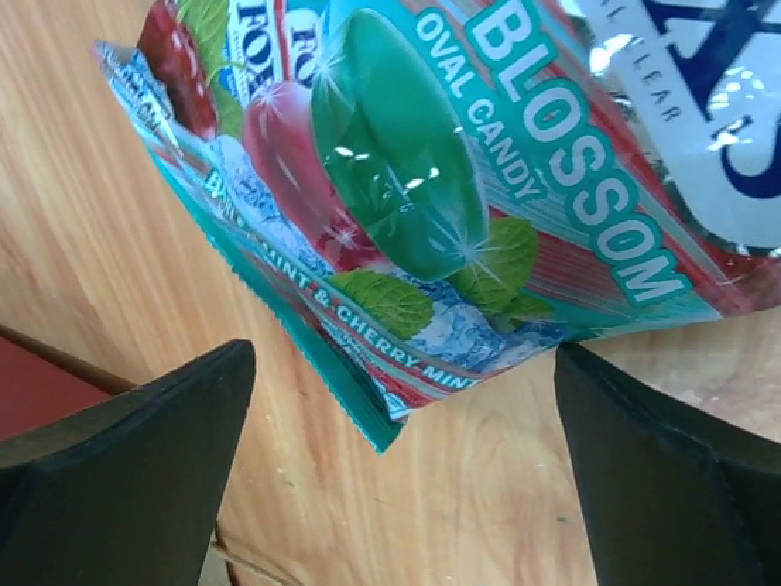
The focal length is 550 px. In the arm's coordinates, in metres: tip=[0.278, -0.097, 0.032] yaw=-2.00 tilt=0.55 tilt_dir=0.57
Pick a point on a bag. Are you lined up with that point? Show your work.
Bag: pixel (469, 160)
Where the gripper would land: (403, 356)
Offset right in the picture ≈ 0.021 m
Offset up in the picture ≈ 0.062 m
Picture right, in the arm's axes = (cos(yaw), sin(yaw)) = (cos(-2.00), sin(-2.00)) = (-0.416, -0.909)
Picture up, in the arm's axes = (-sin(yaw), cos(yaw)) = (0.909, -0.416)
Move = offset right · picture right + offset up · picture up = 0.021 · (-0.416, -0.909) + 0.062 · (0.909, -0.416) = (0.048, -0.045) m
New position = tip + move = (0.278, -0.097) + (0.048, -0.045) = (0.326, -0.142) m
Length of the move = √(0.048² + (-0.045)²) = 0.066 m
Lined up (within 0.02 m)? 0.066 ≥ 0.02, so no
